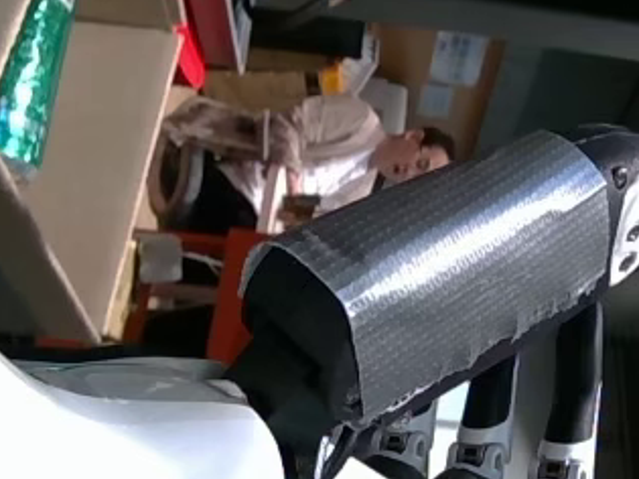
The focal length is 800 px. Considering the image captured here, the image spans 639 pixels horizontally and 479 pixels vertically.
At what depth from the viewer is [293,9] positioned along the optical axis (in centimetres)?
226.8

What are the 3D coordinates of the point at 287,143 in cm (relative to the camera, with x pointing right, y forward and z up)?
(-8.8, 241.6, 28.4)

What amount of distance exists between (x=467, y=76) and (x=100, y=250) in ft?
13.818

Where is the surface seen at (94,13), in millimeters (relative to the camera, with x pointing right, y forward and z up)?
(-137, 528, 140)

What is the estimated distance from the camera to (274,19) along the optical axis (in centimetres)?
233.3

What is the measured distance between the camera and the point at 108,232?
46.1 centimetres

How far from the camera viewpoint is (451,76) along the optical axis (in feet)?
14.683

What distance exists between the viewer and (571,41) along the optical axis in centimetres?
364.3

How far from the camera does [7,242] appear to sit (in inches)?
13.27

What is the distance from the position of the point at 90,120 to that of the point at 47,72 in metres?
0.075

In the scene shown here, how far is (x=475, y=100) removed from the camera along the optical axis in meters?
4.585

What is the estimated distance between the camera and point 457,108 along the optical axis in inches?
183.73

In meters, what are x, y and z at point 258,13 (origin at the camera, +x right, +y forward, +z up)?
(-0.167, 2.376, 0.651)

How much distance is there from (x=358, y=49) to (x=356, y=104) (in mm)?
1155

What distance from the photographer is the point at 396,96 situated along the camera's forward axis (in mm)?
4432
